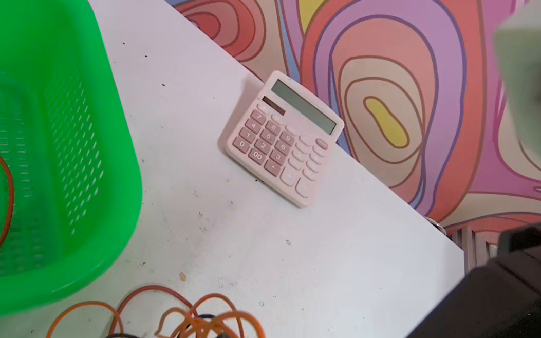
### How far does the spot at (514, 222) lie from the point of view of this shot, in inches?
22.0 inches

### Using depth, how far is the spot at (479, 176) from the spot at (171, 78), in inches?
18.2 inches

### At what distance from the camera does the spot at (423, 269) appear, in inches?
18.2 inches

